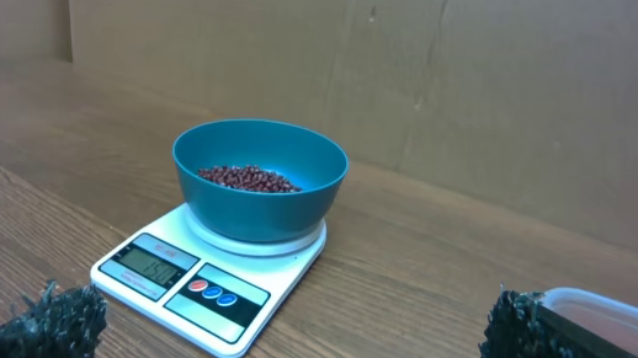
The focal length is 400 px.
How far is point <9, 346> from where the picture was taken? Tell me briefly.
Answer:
Maybe 0.06 metres.
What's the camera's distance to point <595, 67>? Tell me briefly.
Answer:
0.50 metres or so.
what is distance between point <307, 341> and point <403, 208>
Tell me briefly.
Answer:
Close to 0.27 metres.
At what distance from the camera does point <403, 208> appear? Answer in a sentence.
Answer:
It's about 0.55 metres away.
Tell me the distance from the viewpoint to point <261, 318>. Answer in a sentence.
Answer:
I'd estimate 0.31 metres.
